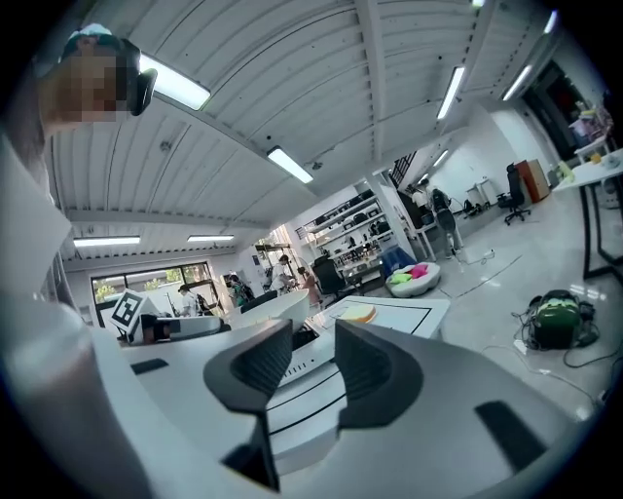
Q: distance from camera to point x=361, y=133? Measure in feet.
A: 7.2 feet
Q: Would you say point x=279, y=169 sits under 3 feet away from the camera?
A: no
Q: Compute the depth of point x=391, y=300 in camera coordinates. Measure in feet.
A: 1.7 feet
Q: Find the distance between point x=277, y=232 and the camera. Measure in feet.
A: 14.7 feet
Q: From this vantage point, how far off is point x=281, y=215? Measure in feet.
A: 14.4 feet
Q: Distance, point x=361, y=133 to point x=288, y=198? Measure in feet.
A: 7.3 feet
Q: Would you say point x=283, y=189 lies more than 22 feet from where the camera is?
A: no
